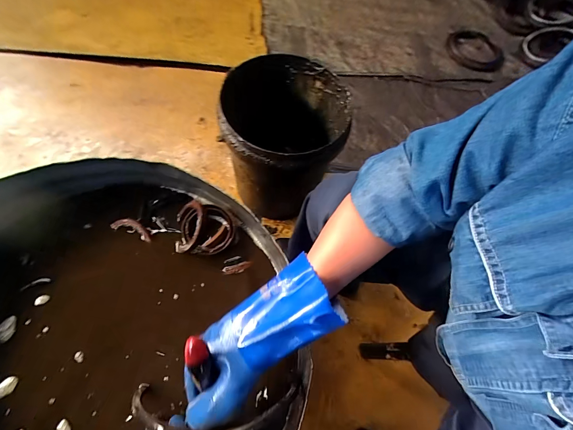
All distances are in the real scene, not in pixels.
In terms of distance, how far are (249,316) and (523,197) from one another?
0.904ft

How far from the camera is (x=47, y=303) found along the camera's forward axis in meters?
0.44

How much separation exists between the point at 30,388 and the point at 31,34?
1.34 m

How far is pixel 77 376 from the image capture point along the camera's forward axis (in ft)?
1.34

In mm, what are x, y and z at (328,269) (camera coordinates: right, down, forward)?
(47, 61, 325)

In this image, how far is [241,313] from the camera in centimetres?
32.8

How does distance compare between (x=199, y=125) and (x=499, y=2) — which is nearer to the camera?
(x=199, y=125)

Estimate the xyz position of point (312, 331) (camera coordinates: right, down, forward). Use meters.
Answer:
(0.026, 0.120, 0.300)

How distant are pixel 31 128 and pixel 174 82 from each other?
1.539 ft

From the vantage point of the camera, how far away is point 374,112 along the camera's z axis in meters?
0.94

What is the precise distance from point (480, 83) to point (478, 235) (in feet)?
3.40

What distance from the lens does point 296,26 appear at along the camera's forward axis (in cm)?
94.6

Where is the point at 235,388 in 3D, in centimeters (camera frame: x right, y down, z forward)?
(-5.3, 17.9, 30.2)

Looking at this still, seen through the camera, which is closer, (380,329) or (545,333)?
(545,333)

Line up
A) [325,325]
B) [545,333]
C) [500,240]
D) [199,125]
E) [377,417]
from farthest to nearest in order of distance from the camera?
[199,125] → [377,417] → [325,325] → [500,240] → [545,333]

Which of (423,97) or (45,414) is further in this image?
(423,97)

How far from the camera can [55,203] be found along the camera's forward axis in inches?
20.04

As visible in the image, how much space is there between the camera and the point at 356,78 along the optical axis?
95.3cm

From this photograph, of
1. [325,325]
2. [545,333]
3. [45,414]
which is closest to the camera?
[545,333]

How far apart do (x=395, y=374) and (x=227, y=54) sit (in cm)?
109.5

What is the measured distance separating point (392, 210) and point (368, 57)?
0.89m

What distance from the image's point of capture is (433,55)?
1.10 meters

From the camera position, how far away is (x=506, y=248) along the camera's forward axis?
23.3 cm
